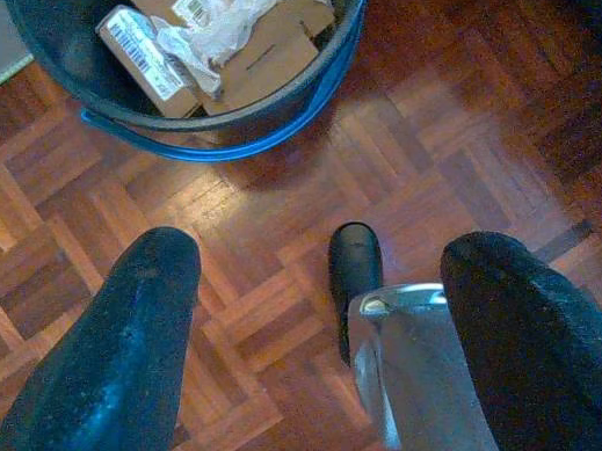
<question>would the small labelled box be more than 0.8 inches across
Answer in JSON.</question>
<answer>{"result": true}</answer>
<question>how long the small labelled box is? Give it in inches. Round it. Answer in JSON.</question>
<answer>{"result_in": 5}</answer>
